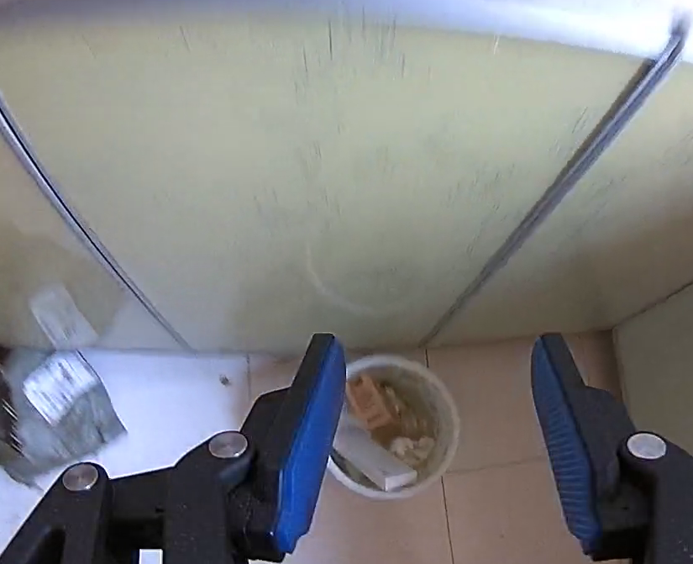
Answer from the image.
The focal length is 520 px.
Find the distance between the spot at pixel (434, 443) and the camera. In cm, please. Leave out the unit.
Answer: 62.6
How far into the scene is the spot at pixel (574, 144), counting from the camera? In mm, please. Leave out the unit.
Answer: 300
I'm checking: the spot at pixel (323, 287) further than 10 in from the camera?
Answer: Yes.
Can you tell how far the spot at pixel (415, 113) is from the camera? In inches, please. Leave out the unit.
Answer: 10.6
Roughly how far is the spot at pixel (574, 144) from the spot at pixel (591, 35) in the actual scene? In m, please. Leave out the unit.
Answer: 0.104
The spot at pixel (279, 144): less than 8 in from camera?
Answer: No.
